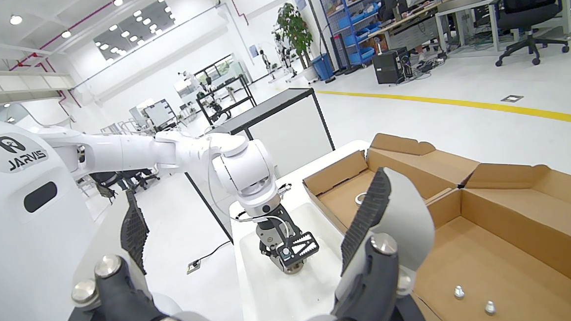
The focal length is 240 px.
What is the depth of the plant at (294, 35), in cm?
501.9
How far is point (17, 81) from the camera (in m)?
4.949
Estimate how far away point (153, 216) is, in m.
3.599
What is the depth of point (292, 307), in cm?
46.5
